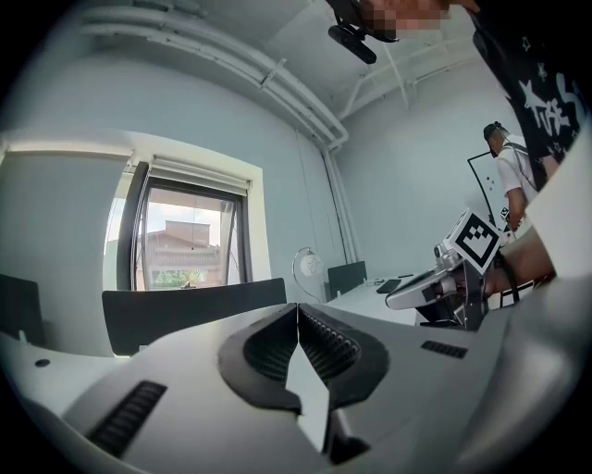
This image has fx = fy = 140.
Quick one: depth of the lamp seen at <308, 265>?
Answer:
73.7 cm
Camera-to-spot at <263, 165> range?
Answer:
96.4 cm
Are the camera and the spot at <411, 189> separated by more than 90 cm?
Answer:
yes
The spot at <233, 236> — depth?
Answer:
100.5 cm
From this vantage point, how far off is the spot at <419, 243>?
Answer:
130.8 cm
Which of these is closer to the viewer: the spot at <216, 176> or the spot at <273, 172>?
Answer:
the spot at <216, 176>
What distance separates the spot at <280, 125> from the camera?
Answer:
133.1 cm
